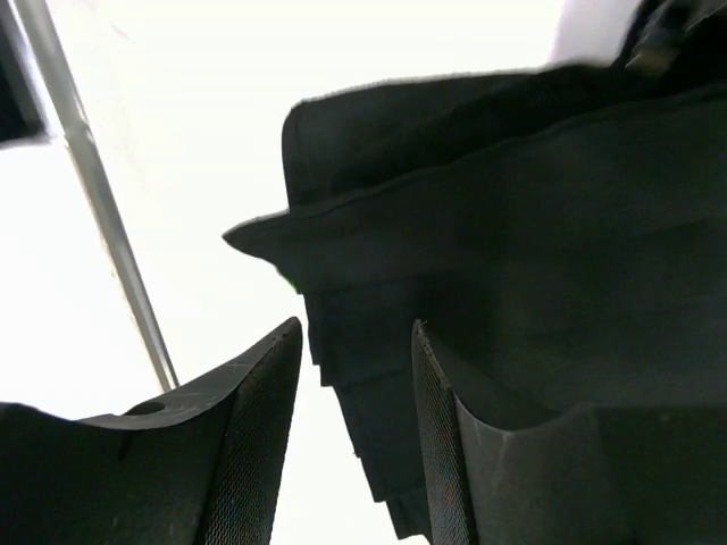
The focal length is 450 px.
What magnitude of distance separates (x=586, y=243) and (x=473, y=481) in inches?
6.57

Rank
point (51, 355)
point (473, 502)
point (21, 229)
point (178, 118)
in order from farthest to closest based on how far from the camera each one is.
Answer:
point (51, 355)
point (21, 229)
point (178, 118)
point (473, 502)

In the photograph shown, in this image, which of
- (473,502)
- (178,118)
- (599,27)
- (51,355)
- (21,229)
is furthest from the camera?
(51,355)

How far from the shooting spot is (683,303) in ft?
0.665

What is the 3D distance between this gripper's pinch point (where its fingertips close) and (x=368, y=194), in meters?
0.068

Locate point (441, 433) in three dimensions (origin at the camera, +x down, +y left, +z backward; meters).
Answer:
(0.030, -0.012, -0.081)

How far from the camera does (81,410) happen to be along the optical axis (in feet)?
1.039

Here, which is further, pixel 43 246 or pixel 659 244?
pixel 43 246

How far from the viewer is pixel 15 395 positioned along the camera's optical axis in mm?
320

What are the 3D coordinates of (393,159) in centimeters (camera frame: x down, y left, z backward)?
(-4.9, -0.9, -20.1)

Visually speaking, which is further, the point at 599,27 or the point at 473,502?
the point at 599,27

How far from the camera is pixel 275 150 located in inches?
9.15

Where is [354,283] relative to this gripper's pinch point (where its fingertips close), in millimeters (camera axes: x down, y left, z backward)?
(-13, 3, -63)

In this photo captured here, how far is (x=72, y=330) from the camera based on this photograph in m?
0.290

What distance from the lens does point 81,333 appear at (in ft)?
0.948

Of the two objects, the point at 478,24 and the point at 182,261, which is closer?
the point at 478,24

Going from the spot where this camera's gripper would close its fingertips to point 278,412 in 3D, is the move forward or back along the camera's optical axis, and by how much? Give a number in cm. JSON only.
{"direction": "back", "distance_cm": 3.7}

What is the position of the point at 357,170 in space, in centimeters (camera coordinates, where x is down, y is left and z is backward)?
(-4.5, 0.8, -20.5)

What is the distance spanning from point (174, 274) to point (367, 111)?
6.02 inches

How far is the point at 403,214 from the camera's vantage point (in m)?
0.197

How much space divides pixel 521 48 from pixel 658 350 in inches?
6.14

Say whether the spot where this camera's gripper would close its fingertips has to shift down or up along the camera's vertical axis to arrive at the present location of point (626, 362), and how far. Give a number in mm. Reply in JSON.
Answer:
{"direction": "down", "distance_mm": 27}

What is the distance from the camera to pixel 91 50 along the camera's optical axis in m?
0.224

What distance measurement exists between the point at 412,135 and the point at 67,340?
26.3 centimetres

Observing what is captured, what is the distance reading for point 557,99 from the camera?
18.6 centimetres

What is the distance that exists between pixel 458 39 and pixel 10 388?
37.4 cm

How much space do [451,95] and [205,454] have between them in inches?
7.30
